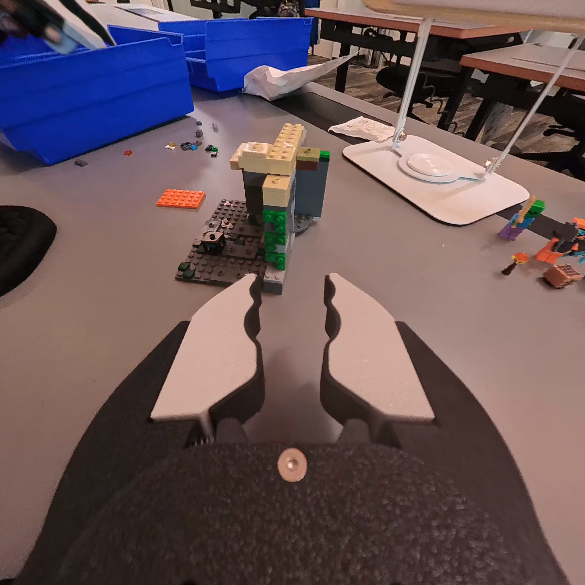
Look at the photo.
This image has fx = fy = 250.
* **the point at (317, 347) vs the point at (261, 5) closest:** point at (317, 347)
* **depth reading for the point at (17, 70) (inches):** 10.7
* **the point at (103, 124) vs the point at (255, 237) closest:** point at (255, 237)
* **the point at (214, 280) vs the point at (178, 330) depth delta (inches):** 4.9
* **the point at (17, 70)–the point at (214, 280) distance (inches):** 13.3
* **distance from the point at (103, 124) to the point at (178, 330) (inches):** 17.5
